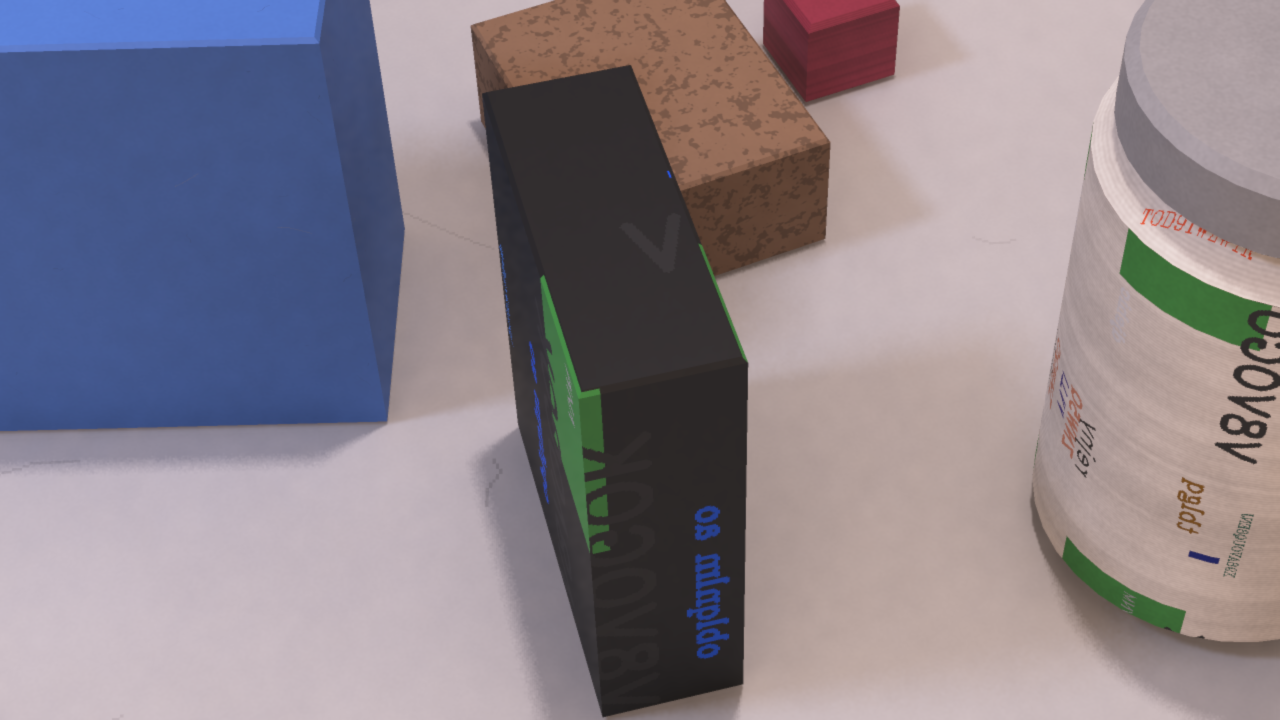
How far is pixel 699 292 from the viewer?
322 mm

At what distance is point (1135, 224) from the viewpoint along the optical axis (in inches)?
12.73

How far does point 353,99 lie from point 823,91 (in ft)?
0.433

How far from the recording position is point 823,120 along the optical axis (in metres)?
0.476

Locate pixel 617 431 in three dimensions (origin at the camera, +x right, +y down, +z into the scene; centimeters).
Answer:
(-0.3, 1.1, 31.7)

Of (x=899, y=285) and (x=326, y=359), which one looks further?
(x=899, y=285)

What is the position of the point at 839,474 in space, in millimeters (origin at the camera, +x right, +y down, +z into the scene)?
(38, 22, 409)

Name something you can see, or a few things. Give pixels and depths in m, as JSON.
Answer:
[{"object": "box", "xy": [623, 386], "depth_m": 0.310}]

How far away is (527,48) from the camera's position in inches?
17.73

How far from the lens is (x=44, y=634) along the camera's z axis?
15.32 inches

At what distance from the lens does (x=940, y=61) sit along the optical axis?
19.22 inches

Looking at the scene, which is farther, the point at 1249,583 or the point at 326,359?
the point at 326,359

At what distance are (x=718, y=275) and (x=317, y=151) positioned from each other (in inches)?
4.26

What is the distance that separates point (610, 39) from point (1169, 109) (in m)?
0.166

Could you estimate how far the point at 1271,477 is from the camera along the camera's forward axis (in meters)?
0.340

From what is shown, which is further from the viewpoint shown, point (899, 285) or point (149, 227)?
point (899, 285)

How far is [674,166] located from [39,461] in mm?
137

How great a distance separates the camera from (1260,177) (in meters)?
0.302
